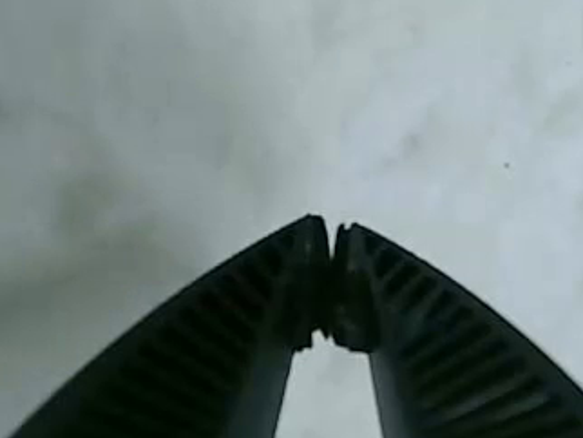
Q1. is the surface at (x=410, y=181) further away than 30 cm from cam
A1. No.

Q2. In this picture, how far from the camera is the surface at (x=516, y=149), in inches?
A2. 7 in.

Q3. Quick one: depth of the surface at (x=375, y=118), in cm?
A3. 17 cm.

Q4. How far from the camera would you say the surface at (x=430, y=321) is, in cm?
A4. 11 cm.

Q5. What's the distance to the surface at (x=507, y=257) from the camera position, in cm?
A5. 18 cm.

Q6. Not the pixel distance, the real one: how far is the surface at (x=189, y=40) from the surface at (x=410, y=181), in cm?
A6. 5 cm.

